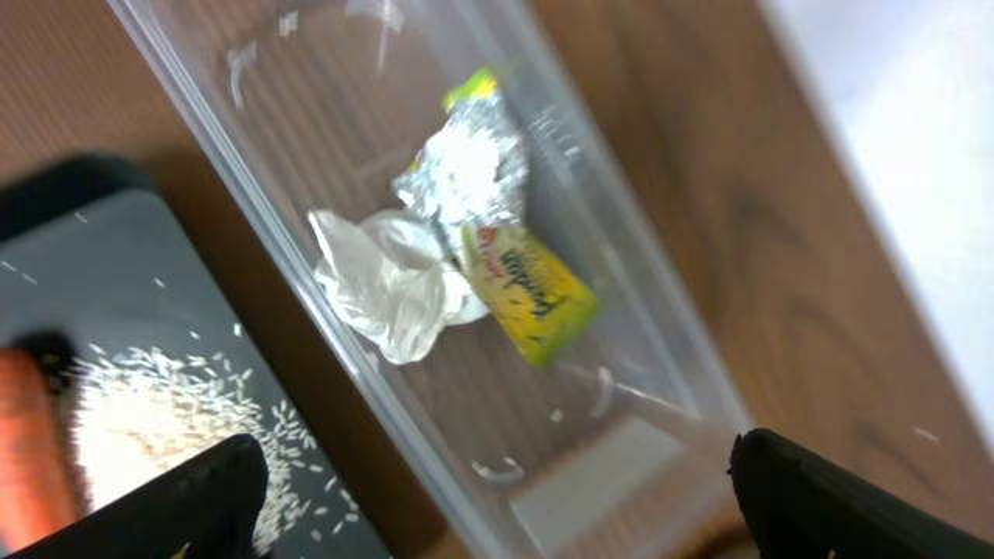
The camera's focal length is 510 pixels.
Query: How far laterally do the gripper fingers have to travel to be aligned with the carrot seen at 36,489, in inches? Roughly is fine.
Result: Relative to the jaws, the side-to-side position of the carrot seen at 36,489 is 8 in left.
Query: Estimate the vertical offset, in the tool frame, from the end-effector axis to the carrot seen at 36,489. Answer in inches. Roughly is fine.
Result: In the gripper's own frame, the vertical correction needed to align with the carrot seen at 36,489 is 4 in down.
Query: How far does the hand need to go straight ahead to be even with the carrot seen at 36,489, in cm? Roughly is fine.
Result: The forward offset of the carrot seen at 36,489 from the gripper's fingertips along the approach axis is 9 cm.
